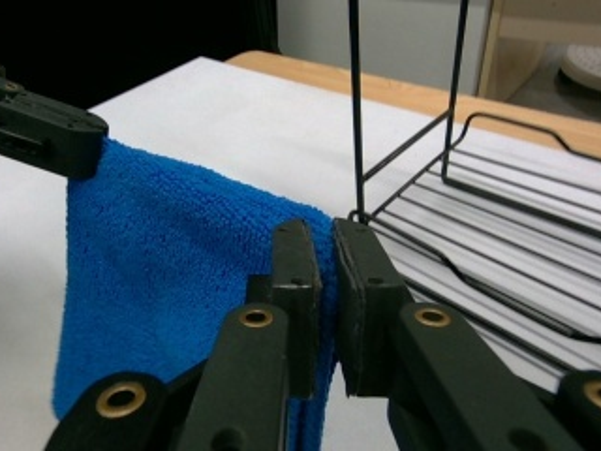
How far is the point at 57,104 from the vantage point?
0.174m

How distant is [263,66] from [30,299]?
1.486 ft

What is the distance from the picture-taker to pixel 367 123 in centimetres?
41.7

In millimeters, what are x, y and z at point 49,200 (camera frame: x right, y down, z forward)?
(-244, -25, 384)

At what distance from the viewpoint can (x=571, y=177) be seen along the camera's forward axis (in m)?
0.321

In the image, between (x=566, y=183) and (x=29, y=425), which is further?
(x=566, y=183)

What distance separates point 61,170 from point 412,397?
16.2cm

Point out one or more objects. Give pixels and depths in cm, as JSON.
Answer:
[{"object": "blue cloth", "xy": [168, 273], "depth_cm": 15.1}]

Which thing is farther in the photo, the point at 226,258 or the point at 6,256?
the point at 6,256

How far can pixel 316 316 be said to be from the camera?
0.257 feet

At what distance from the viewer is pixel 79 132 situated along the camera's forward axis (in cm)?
16.0

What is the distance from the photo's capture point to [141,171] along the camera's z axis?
0.158m

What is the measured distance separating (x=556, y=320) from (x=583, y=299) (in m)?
0.024

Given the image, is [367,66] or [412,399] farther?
[367,66]

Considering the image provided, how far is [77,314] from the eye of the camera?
6.88 inches

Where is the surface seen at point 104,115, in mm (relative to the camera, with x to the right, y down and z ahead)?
(-254, -142, 514)

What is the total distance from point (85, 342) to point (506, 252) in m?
0.251

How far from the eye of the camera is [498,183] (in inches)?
12.78
